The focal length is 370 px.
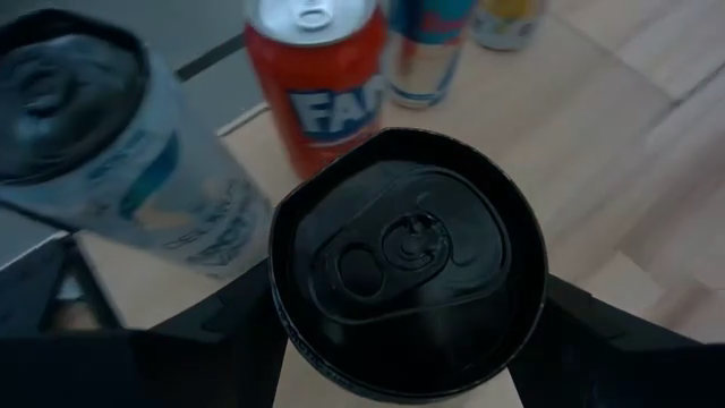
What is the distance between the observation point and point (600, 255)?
28.0cm

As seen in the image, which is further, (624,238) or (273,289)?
(624,238)

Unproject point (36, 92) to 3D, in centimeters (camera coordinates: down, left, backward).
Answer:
(-3.0, 8.4, -9.3)

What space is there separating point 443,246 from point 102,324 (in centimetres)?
26.6

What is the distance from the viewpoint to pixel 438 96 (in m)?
0.268

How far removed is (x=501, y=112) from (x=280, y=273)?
0.820 ft

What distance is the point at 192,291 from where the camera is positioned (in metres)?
0.227

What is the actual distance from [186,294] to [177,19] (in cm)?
172.1

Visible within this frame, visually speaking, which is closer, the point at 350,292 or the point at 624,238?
the point at 350,292

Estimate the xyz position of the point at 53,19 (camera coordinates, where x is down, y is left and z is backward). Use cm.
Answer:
(-5.2, 8.7, -10.2)

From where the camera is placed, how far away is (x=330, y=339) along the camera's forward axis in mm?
71

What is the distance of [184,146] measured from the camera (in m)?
0.108

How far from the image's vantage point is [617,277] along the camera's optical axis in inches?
10.75

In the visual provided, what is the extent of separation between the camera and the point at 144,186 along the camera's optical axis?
0.333 ft

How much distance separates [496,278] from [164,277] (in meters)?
0.221

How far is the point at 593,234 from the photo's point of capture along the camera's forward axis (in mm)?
286

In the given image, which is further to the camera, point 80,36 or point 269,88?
point 269,88
